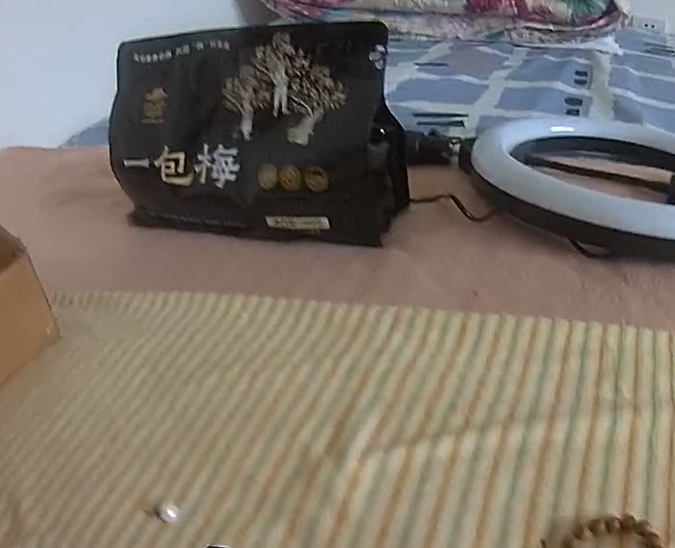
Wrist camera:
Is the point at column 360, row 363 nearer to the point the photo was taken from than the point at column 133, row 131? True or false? true
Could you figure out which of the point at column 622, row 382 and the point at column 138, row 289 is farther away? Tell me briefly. The point at column 138, row 289 is deeper.
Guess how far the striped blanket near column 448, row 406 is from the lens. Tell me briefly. Roughly 26.4 cm from the viewpoint.
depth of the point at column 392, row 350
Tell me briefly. I'd estimate 30.4 cm.
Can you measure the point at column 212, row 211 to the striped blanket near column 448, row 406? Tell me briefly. I get 25.2 cm.
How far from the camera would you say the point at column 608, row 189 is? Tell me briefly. It's 44.1 cm away.
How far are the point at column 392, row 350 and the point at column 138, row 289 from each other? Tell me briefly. Around 19.6 cm, point to point.
